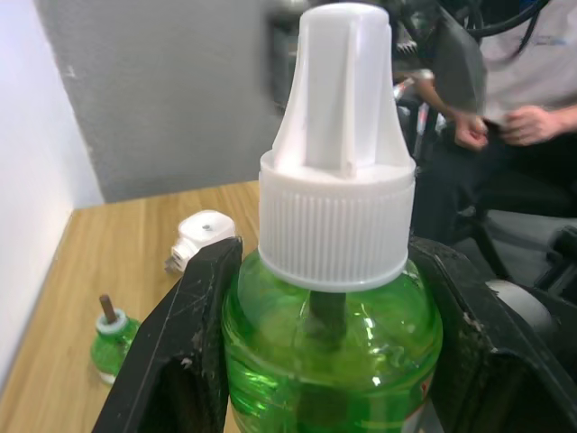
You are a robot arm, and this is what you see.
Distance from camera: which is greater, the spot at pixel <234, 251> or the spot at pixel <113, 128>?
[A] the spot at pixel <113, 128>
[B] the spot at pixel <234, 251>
A

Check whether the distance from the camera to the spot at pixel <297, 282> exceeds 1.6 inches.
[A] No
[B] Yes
B

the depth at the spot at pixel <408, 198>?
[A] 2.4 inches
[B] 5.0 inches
A

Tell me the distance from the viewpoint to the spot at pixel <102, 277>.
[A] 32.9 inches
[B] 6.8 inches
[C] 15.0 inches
C

